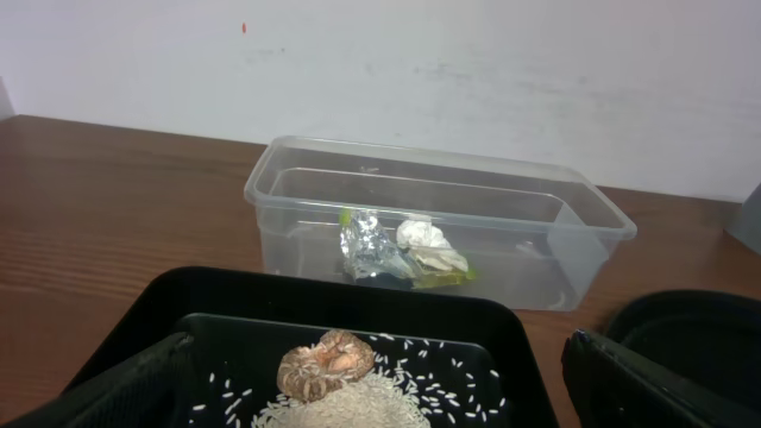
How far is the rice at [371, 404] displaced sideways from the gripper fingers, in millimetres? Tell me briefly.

Estimate: 7 mm to the left.

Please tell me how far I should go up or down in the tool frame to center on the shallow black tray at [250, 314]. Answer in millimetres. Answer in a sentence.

Move 132 mm down.

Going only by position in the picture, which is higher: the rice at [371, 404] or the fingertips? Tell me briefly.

The fingertips are higher in the picture.

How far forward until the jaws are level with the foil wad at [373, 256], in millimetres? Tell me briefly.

Estimated 202 mm.

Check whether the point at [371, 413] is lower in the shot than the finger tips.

Yep.

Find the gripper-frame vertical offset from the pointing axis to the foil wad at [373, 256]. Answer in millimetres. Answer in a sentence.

Move 99 mm down.

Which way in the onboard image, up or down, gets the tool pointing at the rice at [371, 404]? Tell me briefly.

Down, in its own frame.

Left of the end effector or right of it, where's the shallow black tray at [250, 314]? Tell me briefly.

The shallow black tray at [250, 314]? left.

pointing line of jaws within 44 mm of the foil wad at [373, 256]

Nope.

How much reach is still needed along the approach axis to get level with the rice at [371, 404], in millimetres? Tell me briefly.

99 mm from the fingertips.

